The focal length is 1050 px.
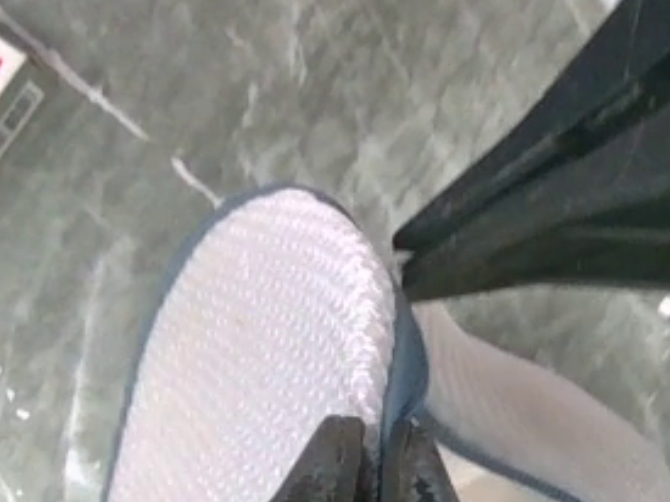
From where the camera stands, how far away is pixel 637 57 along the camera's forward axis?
17.9 cm

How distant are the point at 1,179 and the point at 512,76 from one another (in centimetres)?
20.5

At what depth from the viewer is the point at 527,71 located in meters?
0.418

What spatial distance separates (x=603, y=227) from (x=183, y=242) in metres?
0.249

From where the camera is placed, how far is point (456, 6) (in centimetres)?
42.4

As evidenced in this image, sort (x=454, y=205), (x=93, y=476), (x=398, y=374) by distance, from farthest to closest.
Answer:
1. (x=93, y=476)
2. (x=454, y=205)
3. (x=398, y=374)

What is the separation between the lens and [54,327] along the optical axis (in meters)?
0.414

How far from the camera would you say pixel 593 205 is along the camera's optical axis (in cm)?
18.4

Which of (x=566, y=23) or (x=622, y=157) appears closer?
(x=622, y=157)

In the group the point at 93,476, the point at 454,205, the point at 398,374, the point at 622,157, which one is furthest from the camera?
the point at 93,476

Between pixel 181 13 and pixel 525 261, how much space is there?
262 millimetres

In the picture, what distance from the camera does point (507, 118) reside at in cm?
41.5

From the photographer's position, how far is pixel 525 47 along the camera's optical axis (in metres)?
0.419

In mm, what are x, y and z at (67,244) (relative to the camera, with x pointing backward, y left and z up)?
(-420, 103, 2)

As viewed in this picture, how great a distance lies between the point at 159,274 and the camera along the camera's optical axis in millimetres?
417

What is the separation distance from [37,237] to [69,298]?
0.027 metres

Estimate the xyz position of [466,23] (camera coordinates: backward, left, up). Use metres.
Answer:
(-0.423, -0.053, 0.090)

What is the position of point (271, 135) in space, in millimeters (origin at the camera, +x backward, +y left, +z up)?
(-421, 24, 45)

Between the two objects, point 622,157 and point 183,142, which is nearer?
point 622,157

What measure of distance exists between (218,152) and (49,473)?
0.139 meters

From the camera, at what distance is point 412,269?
0.704ft

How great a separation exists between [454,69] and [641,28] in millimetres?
244

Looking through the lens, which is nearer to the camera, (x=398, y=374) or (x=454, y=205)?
(x=398, y=374)
